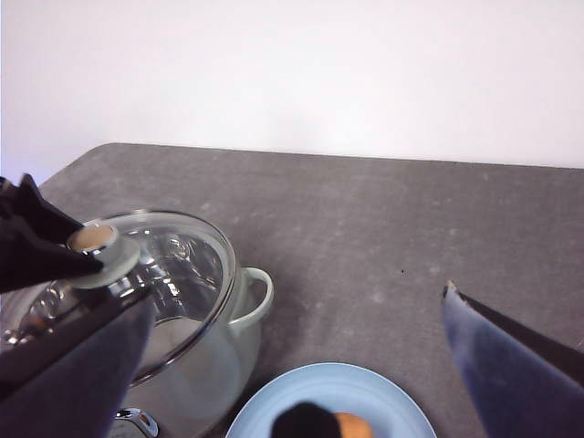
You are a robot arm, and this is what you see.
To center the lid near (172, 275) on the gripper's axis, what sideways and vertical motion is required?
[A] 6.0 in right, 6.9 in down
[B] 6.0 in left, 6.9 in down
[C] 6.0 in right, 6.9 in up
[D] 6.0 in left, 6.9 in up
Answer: B
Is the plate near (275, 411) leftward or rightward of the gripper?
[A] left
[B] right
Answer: A
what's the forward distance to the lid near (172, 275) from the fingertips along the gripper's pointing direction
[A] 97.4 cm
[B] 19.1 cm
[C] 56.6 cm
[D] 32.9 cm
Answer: D
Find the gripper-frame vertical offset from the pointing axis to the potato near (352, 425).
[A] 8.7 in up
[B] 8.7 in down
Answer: B
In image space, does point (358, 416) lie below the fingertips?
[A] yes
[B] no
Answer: A
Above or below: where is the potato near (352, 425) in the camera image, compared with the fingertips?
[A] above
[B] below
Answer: B
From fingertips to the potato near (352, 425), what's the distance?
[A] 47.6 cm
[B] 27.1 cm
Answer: B
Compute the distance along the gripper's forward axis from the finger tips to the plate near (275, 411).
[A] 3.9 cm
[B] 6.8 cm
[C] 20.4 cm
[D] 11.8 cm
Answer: C
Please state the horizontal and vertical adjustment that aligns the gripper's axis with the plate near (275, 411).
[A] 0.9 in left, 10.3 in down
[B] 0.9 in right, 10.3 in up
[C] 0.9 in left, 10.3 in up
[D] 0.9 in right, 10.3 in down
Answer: A
